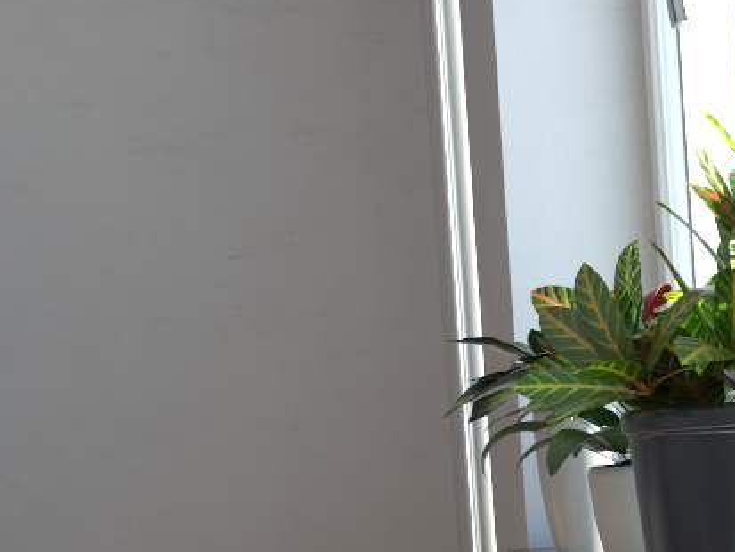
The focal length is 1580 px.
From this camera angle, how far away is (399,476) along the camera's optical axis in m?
3.47

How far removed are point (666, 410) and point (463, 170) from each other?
1.31 metres

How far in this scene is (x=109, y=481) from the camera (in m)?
3.49

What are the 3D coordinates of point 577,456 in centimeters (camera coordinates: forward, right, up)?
(195, 26, -22)

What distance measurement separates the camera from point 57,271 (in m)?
3.54

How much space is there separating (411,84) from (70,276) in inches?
34.3

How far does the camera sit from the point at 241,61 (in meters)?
3.58

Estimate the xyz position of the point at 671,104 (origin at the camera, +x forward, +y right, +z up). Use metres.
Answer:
(2.34, 0.44, 0.25)

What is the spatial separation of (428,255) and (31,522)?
1068 mm

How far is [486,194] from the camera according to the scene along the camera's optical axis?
2.92 meters

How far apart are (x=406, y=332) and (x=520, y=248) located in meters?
1.11

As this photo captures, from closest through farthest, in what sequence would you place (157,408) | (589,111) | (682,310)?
(682,310) → (589,111) → (157,408)

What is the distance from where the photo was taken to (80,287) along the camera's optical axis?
3.54 metres

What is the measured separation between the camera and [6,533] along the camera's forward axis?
3.48 metres

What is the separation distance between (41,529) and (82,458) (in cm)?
18

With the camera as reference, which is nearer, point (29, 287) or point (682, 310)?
point (682, 310)

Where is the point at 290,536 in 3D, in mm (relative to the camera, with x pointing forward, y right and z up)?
(3464, -170, -578)

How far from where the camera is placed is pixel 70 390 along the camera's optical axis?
351 cm

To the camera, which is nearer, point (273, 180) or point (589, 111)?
point (589, 111)

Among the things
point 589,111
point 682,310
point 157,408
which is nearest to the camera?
point 682,310

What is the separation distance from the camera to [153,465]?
349 cm

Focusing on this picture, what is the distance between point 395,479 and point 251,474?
32 cm

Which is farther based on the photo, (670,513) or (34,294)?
(34,294)
